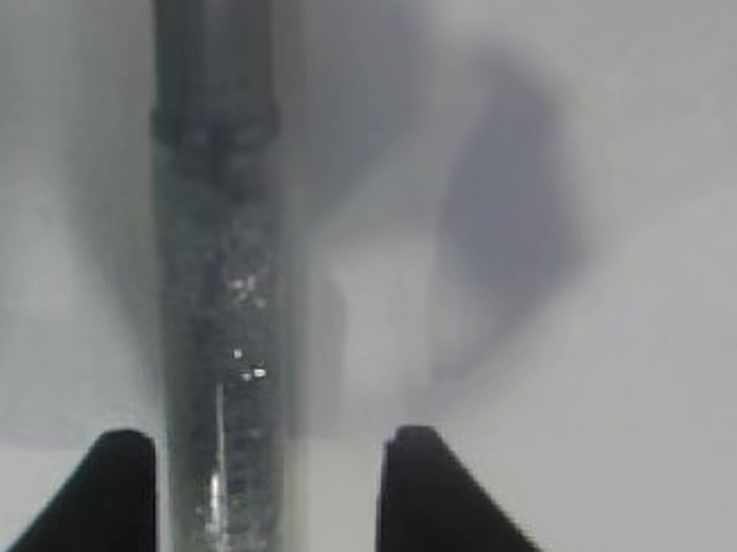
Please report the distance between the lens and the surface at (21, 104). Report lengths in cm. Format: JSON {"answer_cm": 11.8}
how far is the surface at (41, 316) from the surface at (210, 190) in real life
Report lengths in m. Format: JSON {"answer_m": 0.027}
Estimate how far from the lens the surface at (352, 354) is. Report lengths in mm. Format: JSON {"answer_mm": 135}
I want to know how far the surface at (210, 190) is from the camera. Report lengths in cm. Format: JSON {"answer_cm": 12.1}
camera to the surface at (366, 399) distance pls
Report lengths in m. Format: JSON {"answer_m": 0.138}
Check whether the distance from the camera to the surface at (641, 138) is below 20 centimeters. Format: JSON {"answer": true}
